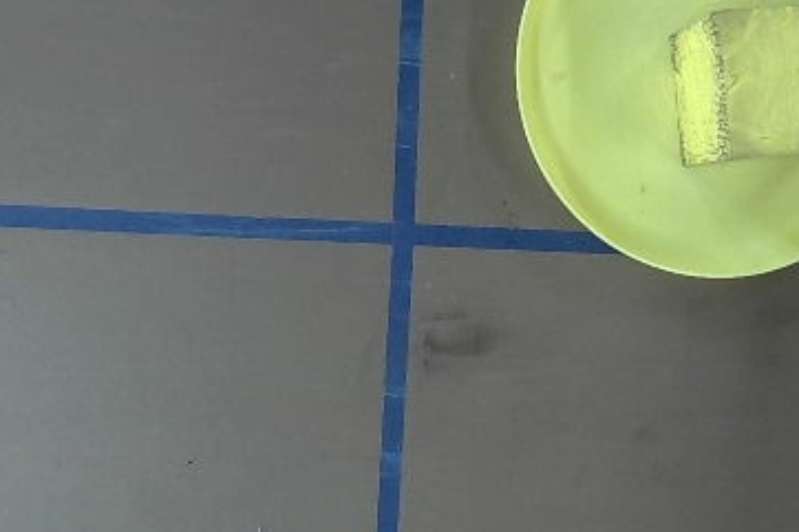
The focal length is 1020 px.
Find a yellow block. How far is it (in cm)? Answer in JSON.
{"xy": [778, 84], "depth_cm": 40.7}
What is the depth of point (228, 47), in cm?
45.6
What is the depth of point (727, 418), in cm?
48.1
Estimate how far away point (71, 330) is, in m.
0.462
